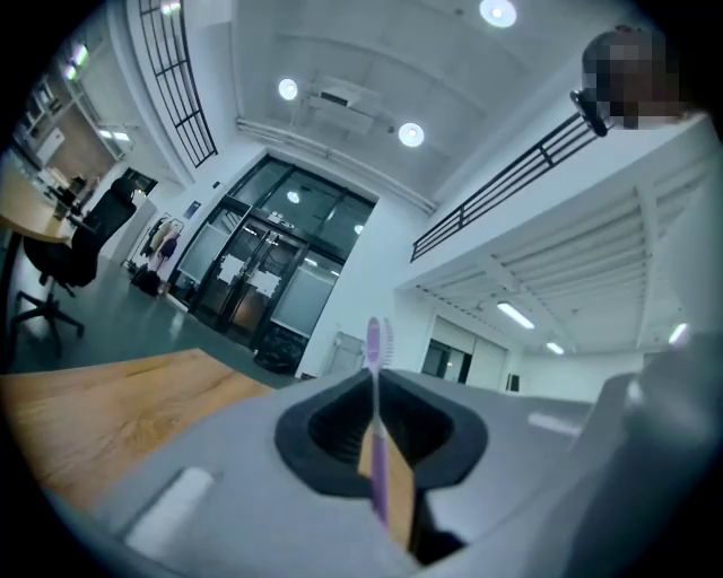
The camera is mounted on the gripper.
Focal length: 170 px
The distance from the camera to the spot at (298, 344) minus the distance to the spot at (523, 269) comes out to 0.93 m.
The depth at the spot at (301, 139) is 3.00 m.
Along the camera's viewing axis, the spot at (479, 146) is 2.25 m out.
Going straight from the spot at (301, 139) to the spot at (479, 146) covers 3.73 m.
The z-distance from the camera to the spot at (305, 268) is 3.20 m.
